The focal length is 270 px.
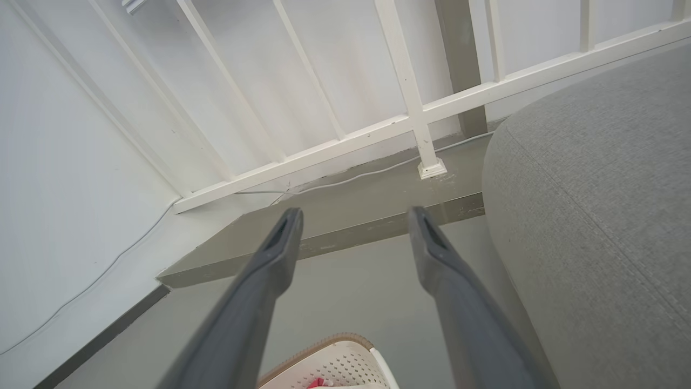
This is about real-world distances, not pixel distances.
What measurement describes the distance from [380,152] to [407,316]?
22.65 inches

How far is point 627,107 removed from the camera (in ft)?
0.77

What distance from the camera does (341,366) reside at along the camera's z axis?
1.351 ft

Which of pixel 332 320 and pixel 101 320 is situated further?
pixel 101 320

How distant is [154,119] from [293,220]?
936 millimetres

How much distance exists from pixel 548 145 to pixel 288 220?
11.66 inches

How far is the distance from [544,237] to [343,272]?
1.651ft

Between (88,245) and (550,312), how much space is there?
3.660 ft

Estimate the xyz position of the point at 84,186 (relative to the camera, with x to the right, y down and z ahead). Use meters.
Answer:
(-0.758, -0.024, 0.741)

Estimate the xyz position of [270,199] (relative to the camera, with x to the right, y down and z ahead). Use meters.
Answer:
(-0.295, 0.018, 1.037)

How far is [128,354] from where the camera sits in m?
0.77

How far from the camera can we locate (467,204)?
619 millimetres

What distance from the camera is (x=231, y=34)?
79.6 cm

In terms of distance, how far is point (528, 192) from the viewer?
0.27 m

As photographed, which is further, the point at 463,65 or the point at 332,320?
the point at 463,65

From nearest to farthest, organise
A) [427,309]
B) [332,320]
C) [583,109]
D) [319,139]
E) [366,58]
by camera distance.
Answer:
[583,109] < [427,309] < [332,320] < [366,58] < [319,139]

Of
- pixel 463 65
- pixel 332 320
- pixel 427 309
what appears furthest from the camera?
pixel 463 65

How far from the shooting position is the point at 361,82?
852 millimetres

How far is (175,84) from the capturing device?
0.84 meters

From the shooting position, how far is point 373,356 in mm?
349

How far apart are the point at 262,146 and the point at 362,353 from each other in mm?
826

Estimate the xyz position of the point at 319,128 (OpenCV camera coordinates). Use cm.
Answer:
(-9.2, -23.8, 95.0)

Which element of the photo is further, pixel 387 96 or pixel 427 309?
pixel 387 96
